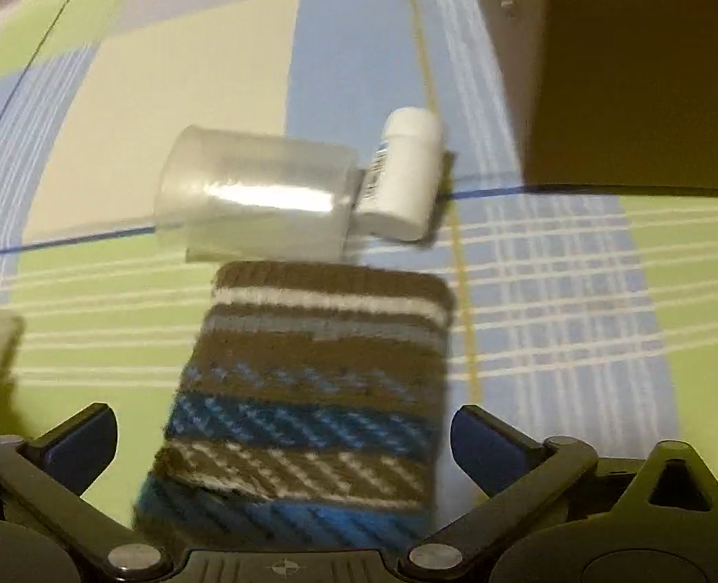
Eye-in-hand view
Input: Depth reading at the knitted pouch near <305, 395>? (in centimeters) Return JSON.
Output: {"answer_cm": 16.0}
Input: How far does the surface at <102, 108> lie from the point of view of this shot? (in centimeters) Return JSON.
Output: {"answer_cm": 26.8}
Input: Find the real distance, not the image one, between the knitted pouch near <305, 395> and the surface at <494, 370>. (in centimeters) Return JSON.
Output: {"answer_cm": 6.7}
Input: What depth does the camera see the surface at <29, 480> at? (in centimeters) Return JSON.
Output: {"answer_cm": 6.7}
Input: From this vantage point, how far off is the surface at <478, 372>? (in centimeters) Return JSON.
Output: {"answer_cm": 17.7}
